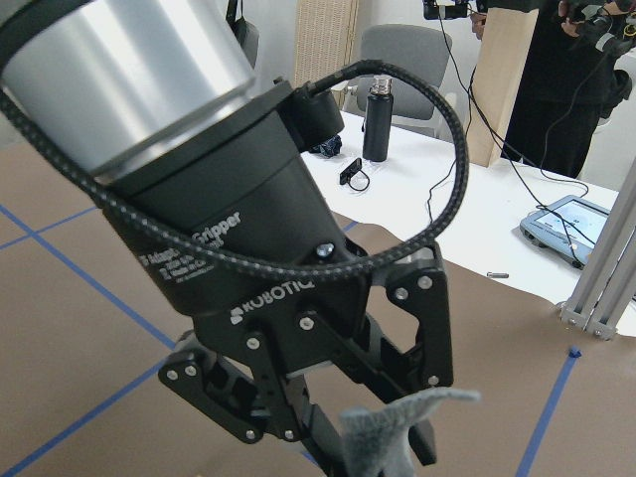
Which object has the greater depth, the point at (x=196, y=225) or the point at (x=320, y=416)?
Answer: The point at (x=320, y=416), by depth.
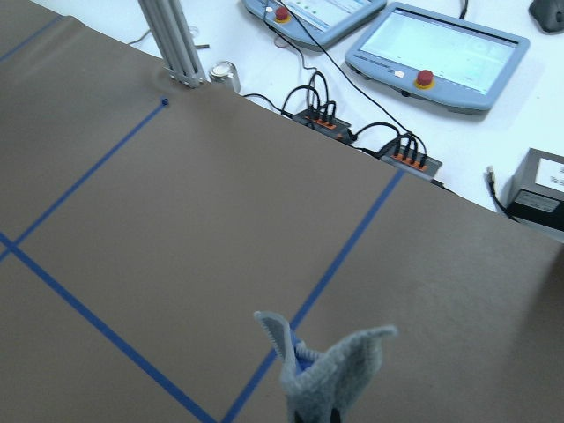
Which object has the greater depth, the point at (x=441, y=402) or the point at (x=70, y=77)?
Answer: The point at (x=70, y=77), by depth.
